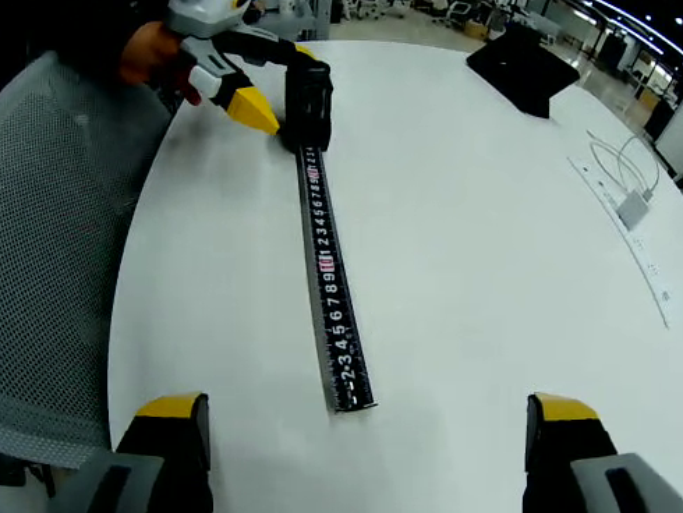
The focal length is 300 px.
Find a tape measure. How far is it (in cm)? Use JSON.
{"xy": [342, 360], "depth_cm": 17.2}
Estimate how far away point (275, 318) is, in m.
0.196
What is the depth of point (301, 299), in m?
0.205
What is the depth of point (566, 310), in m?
0.215
